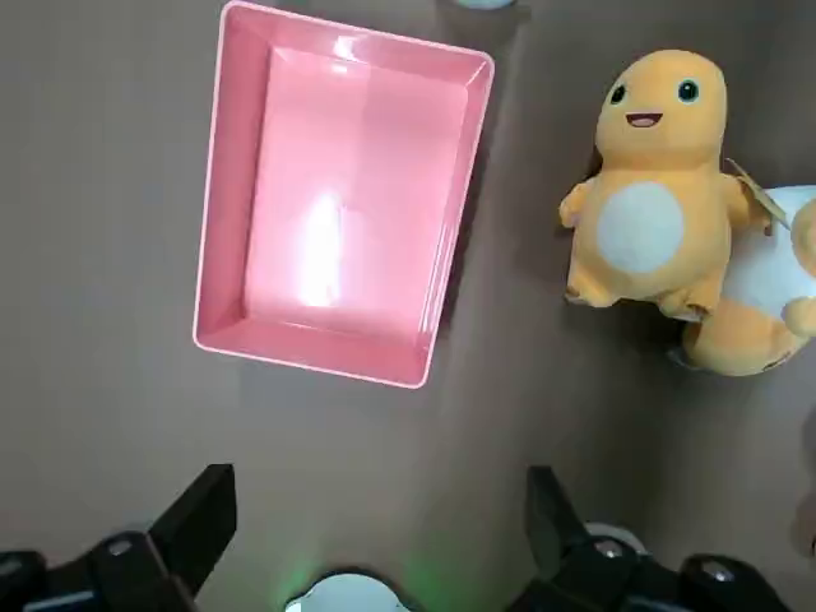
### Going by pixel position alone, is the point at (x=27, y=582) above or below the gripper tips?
below

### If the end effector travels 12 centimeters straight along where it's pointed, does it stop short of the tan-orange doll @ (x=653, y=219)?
yes

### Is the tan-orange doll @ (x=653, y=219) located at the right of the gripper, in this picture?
yes

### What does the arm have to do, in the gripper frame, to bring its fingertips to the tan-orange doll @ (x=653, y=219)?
right: 22.2 centimeters, up: 9.7 centimeters, forward: 30.6 centimeters

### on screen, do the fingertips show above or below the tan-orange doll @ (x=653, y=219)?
below

